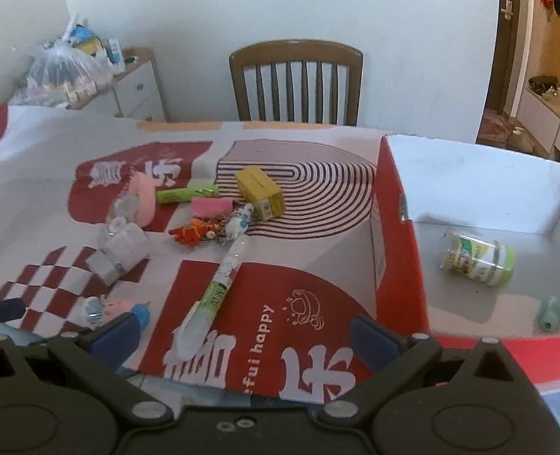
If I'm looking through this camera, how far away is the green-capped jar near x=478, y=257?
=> 0.272m
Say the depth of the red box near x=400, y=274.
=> 0.216m
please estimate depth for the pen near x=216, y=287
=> 0.288m
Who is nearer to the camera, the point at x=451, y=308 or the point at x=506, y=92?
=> the point at x=451, y=308
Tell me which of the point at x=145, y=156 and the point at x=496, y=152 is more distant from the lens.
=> the point at x=145, y=156
